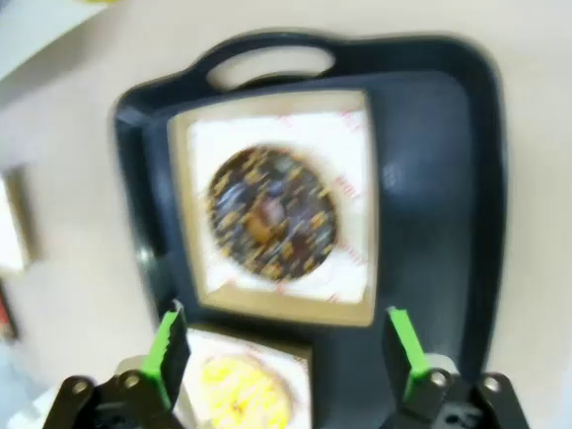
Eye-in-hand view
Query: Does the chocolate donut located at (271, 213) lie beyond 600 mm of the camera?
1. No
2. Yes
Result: 1
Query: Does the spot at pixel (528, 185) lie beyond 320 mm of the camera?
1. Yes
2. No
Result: 2
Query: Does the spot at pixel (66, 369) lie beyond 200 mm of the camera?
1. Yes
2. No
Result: 1
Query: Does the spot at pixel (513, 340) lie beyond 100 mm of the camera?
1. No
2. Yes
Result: 2
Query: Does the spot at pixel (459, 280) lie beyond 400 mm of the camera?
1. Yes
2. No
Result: 2
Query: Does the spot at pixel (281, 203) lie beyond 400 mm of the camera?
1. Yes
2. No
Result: 2
